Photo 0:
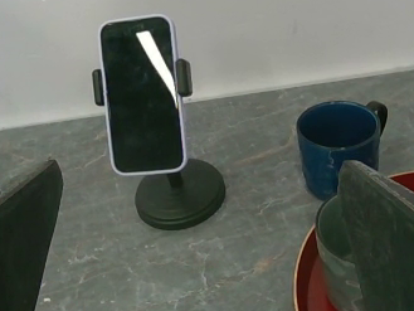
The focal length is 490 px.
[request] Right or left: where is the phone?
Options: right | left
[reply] left
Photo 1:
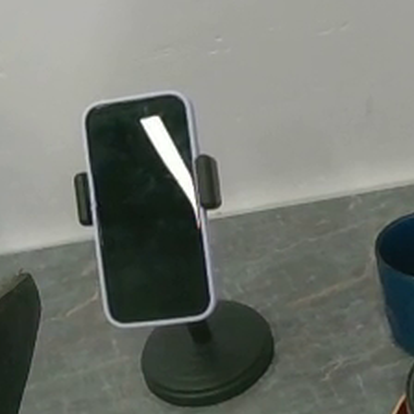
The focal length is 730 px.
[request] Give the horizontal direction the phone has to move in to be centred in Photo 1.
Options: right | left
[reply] right
